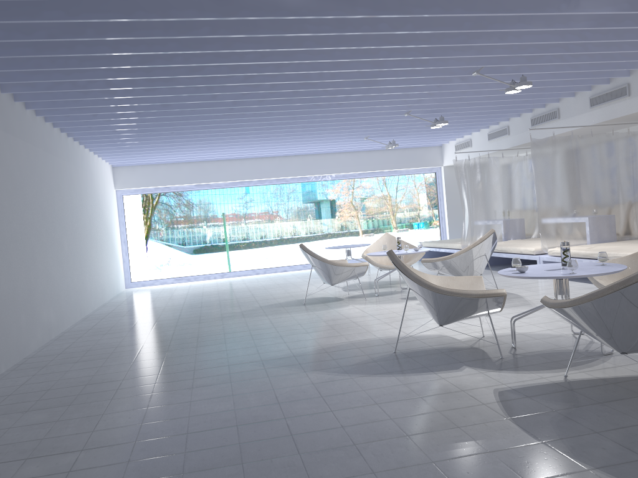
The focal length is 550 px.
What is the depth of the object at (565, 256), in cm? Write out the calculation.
Opposite edges: (564, 241), (566, 267)
Physical size: about 17.8 cm
Size in the image = sqrt((566 - 564)^2 + (267 - 241)^2) = 26 px
Depth = focal length * physical size / size in the image = 550 * 17.8 / 26 = 376.5 cm
